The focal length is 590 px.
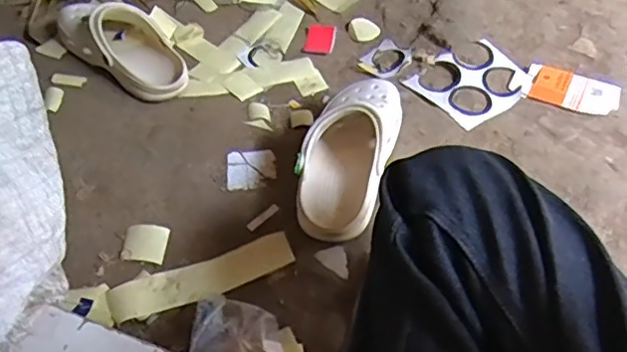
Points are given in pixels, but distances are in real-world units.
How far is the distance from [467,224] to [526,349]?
0.09 meters

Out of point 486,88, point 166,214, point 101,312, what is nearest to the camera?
point 101,312

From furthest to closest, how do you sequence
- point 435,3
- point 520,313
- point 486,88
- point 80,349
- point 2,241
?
1. point 435,3
2. point 486,88
3. point 80,349
4. point 2,241
5. point 520,313

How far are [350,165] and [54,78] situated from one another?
1.452 ft

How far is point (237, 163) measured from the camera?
0.75 metres

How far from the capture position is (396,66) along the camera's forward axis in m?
0.86

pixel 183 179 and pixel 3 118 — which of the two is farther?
pixel 183 179

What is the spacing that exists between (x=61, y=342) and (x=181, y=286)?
164 millimetres

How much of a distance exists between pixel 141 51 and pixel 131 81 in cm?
9.8

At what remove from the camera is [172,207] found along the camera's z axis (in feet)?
2.32

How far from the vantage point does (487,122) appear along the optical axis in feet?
2.49

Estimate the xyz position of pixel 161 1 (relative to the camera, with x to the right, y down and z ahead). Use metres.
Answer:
(-0.249, -0.286, 0.974)

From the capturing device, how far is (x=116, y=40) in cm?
89.9

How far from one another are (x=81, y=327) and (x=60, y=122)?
0.38 metres

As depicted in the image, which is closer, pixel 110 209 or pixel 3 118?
pixel 3 118

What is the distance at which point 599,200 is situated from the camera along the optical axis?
0.69 meters

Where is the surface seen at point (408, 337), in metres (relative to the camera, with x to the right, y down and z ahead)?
(0.067, 0.114, 0.421)

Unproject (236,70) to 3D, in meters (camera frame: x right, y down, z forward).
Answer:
(-0.115, -0.158, 0.887)

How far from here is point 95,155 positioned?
0.77m

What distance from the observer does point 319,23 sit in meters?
0.96

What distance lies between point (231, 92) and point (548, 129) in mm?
433

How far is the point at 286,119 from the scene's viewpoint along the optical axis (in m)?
0.83

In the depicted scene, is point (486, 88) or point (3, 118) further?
point (486, 88)
